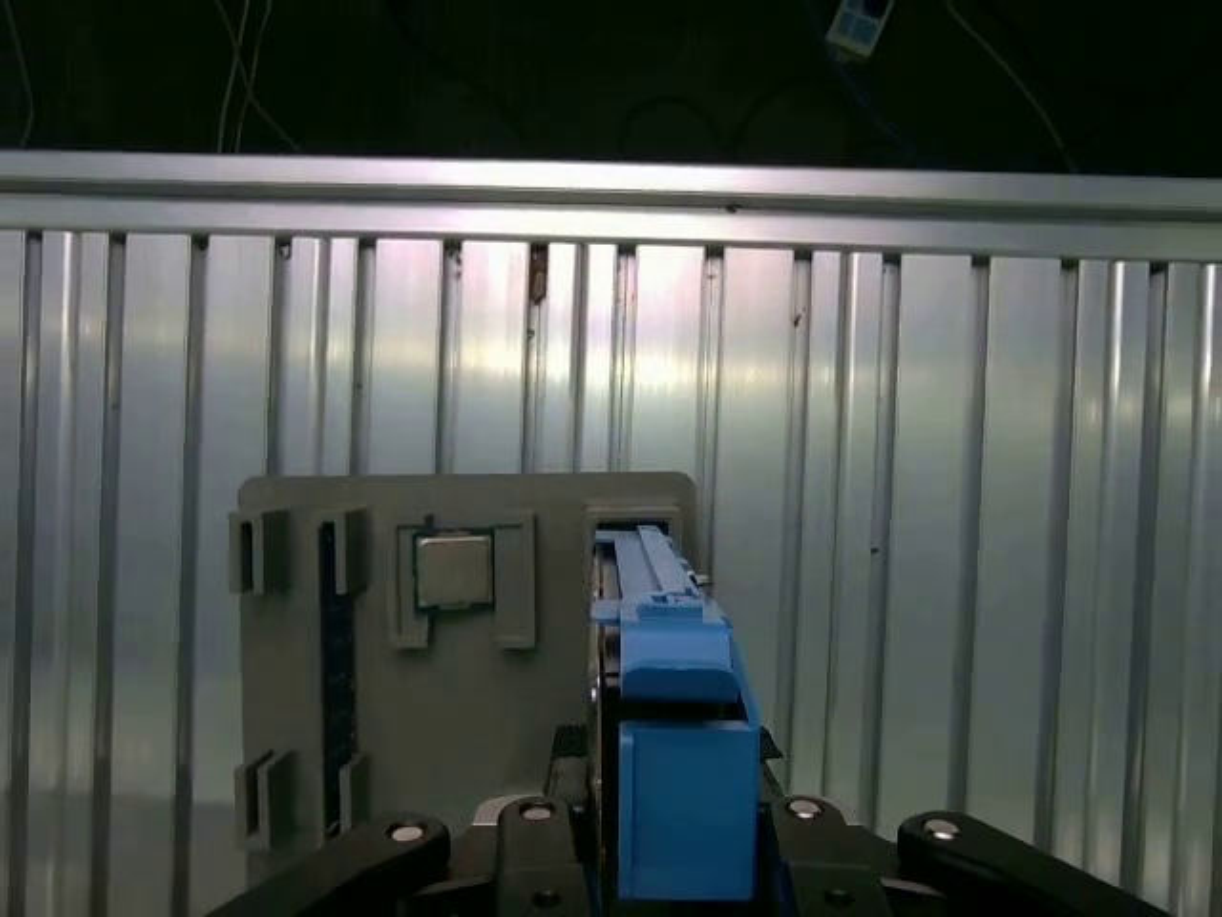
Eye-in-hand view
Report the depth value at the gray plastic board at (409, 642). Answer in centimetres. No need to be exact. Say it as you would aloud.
thirty-three centimetres
